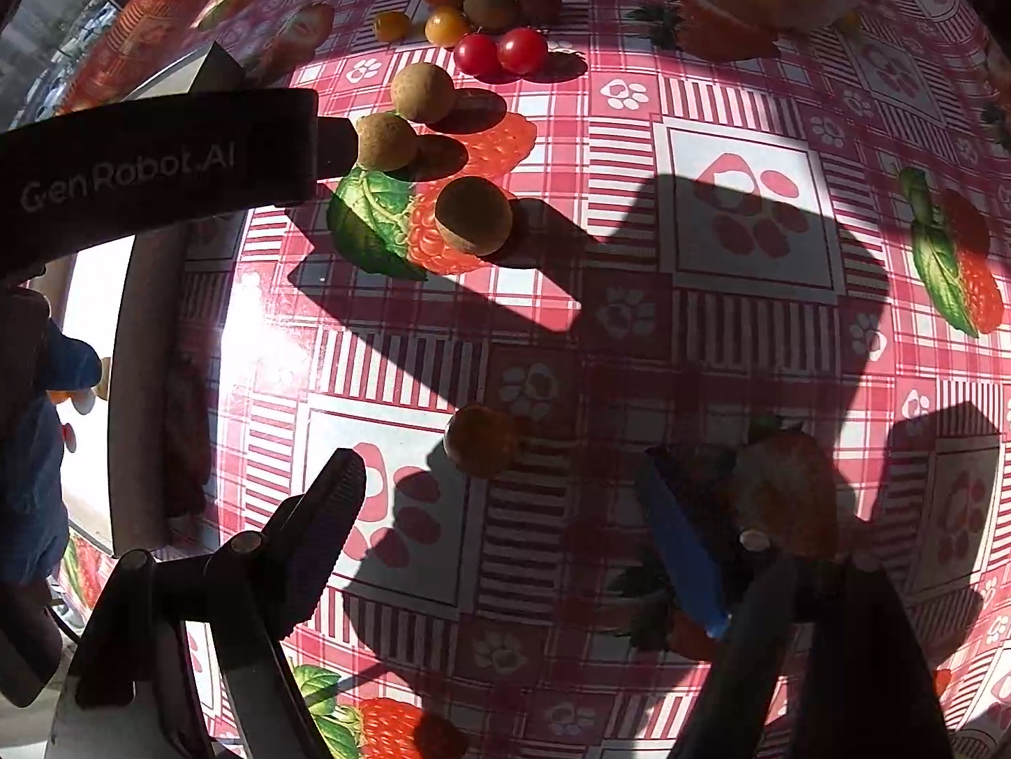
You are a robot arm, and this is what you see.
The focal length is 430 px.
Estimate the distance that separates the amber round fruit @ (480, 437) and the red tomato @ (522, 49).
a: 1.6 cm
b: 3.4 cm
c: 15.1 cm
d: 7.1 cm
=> c
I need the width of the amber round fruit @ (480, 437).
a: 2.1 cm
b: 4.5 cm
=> a
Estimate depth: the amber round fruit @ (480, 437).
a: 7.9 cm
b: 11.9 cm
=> b
